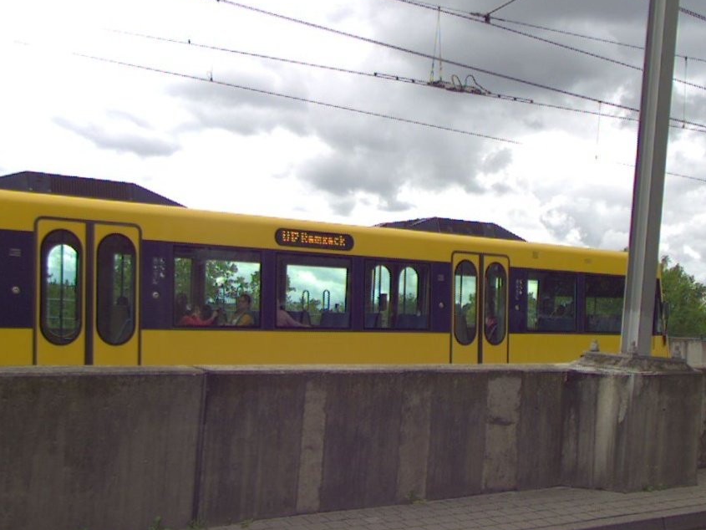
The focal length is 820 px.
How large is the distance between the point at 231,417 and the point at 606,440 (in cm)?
359

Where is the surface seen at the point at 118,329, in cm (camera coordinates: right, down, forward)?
(-398, 105, 1376)

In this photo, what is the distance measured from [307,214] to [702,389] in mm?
6622

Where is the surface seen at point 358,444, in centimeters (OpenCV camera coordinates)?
(4, 134, 629)

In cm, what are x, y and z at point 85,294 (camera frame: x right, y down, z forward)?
(-360, 38, 1097)

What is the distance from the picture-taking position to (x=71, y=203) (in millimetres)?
10940

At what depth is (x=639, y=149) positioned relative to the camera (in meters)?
8.25

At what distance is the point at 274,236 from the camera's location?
41.9ft

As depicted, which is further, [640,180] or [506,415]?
[640,180]

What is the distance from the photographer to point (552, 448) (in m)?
7.41

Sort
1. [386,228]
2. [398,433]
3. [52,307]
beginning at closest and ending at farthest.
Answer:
[398,433]
[52,307]
[386,228]

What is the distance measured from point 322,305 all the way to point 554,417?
8.52m

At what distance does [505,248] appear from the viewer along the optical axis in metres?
15.7

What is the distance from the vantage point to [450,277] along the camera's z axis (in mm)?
17913

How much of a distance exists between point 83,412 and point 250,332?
7266 millimetres

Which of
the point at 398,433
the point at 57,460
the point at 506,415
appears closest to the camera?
the point at 57,460

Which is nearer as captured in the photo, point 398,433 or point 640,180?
point 398,433

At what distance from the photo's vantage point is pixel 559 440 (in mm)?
7453

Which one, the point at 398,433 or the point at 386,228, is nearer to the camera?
the point at 398,433

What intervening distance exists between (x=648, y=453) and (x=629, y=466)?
11.2 inches

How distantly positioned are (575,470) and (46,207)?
7.37 meters

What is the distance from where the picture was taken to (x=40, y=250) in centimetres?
1292

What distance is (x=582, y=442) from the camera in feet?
24.3
